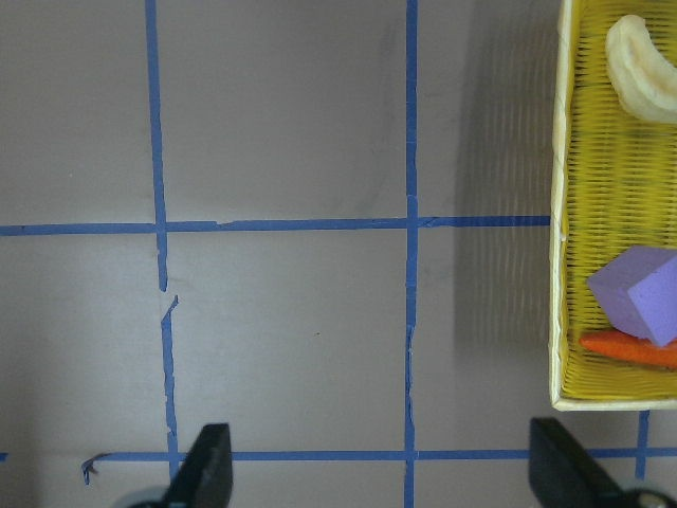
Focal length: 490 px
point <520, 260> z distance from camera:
18.7 inches
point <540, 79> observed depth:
17.8 inches
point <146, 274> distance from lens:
19.0 inches
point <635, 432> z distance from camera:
19.5 inches
